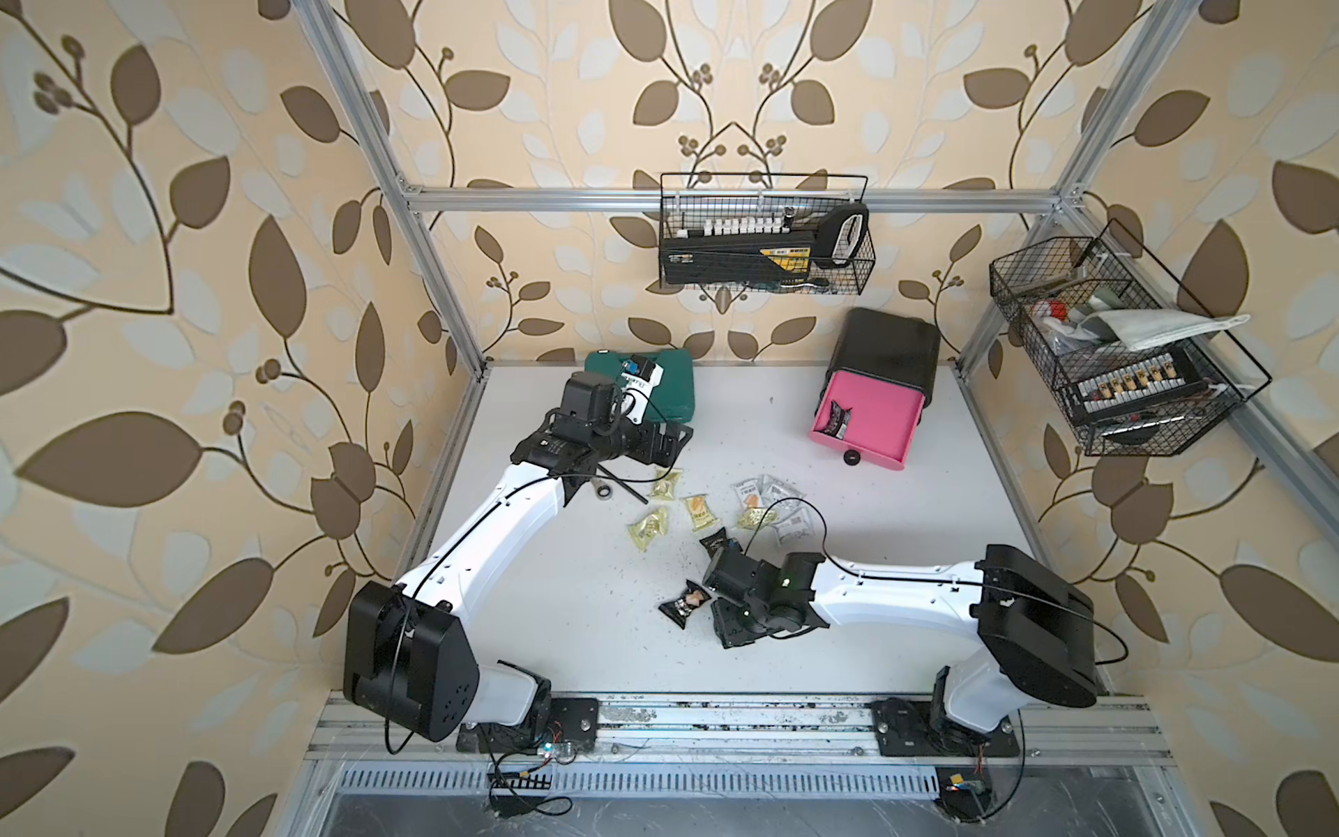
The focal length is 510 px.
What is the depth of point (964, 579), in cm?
47.9
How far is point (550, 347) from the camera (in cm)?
123.3
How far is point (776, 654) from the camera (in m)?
0.827
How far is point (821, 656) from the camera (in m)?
0.822
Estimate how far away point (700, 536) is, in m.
0.952
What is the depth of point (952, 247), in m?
1.027
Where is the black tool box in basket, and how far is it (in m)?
(722, 251), 0.834 m
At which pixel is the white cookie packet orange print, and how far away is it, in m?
(749, 491), 0.993 m
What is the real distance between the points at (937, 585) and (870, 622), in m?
0.096
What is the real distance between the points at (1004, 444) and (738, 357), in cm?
62.8
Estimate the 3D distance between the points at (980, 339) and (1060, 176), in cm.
36.6
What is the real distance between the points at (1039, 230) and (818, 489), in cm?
64.1
